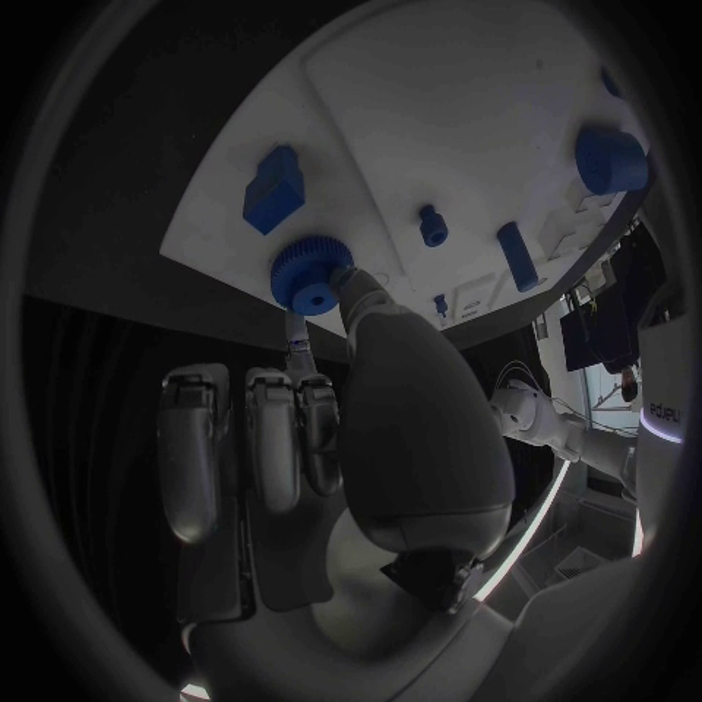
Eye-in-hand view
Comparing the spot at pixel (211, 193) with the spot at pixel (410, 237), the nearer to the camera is the spot at pixel (211, 193).
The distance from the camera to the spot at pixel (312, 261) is 114 mm.
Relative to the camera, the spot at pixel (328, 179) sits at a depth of 81 mm.
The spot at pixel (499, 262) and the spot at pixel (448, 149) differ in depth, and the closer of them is the spot at pixel (448, 149).
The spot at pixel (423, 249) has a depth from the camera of 119 mm.
